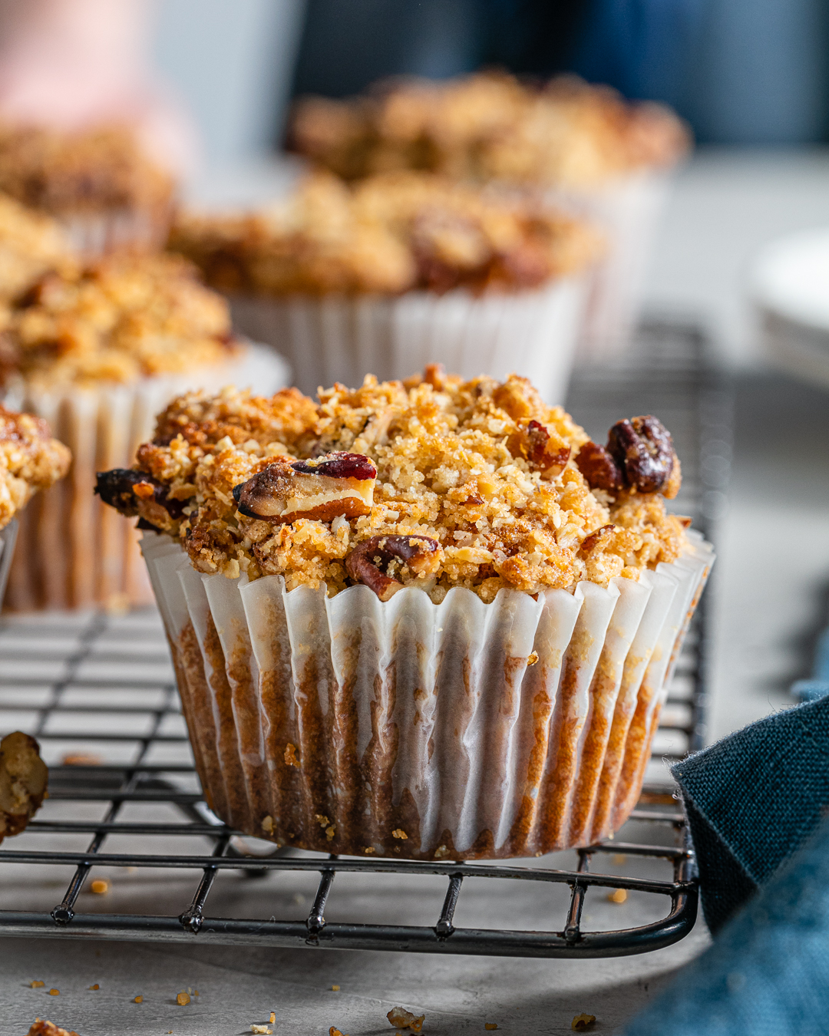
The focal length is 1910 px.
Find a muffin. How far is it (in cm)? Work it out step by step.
Location: (414, 612)
Edges: (103, 496), (662, 678)
Size in the image = √((662 - 103)² + (678 - 496)²) = 588 px
Actual size ≈ 6.9 cm
Distance = focal length · actual size / size in the image = 1910 · 6.9 / 588 = 22.4 cm
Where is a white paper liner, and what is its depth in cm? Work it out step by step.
Location: (424, 707)
Edges: (183, 702), (656, 711)
Size in the image = √((656 - 183)² + (711 - 702)²) = 473 px
Actual size ≈ 5.5 cm
Distance = focal length · actual size / size in the image = 1910 · 5.5 / 473 = 22.2 cm
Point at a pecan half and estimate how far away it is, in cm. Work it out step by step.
Location: (308, 489)
Edges: (233, 499), (374, 480)
Size in the image = √((374 - 233)² + (499 - 480)²) = 142 px
Actual size ≈ 1.6 cm
Distance = focal length · actual size / size in the image = 1910 · 1.6 / 142 = 21.5 cm
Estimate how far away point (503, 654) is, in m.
0.22
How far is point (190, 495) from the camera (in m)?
0.23
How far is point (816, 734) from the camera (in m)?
0.20
